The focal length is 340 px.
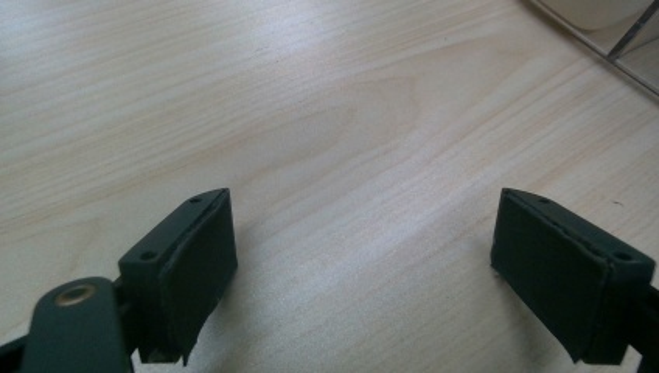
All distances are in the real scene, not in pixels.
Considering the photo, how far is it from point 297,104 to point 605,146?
0.141 meters

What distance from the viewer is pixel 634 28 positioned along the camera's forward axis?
0.161 m

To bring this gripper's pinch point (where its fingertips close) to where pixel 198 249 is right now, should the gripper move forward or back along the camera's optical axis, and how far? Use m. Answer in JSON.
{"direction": "back", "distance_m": 0.037}

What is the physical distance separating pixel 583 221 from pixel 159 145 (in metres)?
0.153

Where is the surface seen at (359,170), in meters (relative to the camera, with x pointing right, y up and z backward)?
(0.013, 0.007, -0.143)

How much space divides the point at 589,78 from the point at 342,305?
0.550 feet

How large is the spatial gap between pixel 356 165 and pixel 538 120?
0.090 m

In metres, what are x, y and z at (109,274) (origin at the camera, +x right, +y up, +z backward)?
(-0.080, -0.032, -0.122)

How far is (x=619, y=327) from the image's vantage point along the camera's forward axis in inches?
2.64

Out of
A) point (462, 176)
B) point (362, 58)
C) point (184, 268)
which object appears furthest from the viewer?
point (362, 58)

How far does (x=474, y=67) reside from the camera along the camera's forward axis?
17.2cm

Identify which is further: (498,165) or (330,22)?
(330,22)

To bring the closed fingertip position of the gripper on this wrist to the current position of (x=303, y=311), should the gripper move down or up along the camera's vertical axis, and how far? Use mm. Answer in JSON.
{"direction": "down", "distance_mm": 36}

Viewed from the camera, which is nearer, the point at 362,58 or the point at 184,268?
the point at 184,268

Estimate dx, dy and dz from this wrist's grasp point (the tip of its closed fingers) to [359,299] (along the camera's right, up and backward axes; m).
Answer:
(0.001, -0.032, -0.006)

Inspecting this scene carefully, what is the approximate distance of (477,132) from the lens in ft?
0.501

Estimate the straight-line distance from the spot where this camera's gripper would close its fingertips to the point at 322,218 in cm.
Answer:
2.3

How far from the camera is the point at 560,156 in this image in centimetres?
14.8

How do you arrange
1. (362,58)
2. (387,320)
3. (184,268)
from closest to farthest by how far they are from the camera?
(184,268), (387,320), (362,58)

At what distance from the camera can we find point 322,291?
120 mm

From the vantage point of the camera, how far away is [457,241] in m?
0.129

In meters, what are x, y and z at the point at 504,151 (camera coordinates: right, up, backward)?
(0.077, 0.016, -0.149)

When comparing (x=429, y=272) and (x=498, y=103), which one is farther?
(x=498, y=103)

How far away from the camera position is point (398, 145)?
0.489 ft

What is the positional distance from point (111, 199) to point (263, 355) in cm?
8.7

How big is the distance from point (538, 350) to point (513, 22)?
17.1cm

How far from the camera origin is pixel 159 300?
0.064m
